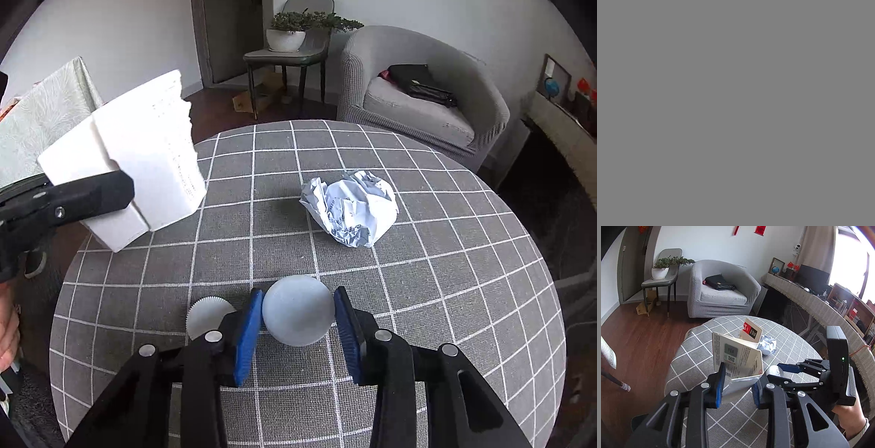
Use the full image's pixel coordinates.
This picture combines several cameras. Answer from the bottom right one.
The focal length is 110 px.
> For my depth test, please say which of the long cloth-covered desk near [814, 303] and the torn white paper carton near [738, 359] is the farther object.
long cloth-covered desk
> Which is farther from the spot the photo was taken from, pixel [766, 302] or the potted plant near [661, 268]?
pixel [766, 302]
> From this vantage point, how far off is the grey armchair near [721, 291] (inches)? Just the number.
39.5
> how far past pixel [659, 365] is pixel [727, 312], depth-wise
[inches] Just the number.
17.3
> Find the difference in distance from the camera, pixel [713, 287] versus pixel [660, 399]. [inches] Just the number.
22.7
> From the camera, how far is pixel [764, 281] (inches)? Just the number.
57.2
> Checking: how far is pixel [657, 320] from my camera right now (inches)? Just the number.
36.5
